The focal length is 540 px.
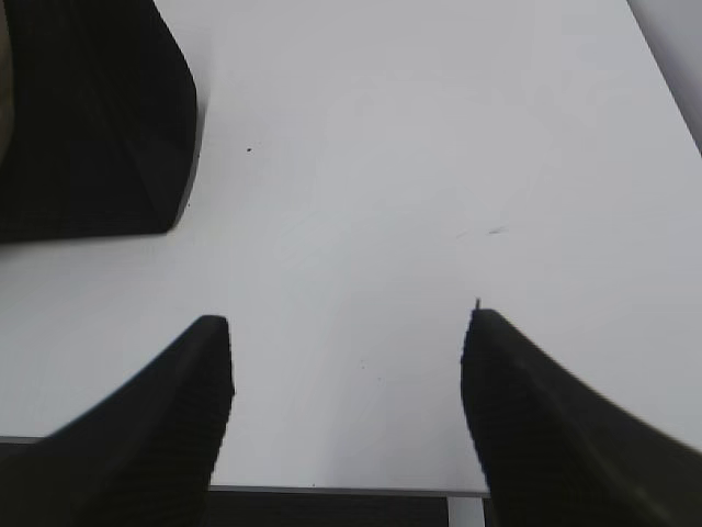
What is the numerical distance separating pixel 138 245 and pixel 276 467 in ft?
0.652

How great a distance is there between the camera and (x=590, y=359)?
1.114ft

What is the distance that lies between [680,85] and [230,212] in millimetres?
423

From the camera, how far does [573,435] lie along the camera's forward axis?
73mm

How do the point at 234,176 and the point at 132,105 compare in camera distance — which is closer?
the point at 132,105

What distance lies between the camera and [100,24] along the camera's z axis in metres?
0.320

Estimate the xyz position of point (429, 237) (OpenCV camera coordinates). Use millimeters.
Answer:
(56, -4, 400)

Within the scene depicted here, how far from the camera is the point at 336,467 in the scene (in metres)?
0.310

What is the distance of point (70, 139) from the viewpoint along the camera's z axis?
0.342 metres

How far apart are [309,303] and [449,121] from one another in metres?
0.211

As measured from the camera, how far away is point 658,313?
0.356 metres

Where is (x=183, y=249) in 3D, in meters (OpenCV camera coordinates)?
(-0.127, 0.005, 0.404)

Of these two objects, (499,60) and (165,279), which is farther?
(499,60)

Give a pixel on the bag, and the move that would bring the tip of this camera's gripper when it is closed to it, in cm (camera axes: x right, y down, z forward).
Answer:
[87, 121], offset (-16.2, -10.0, 21.2)

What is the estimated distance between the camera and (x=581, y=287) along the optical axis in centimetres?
37.0

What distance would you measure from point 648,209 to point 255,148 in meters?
0.315

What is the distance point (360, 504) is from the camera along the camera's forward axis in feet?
1.016
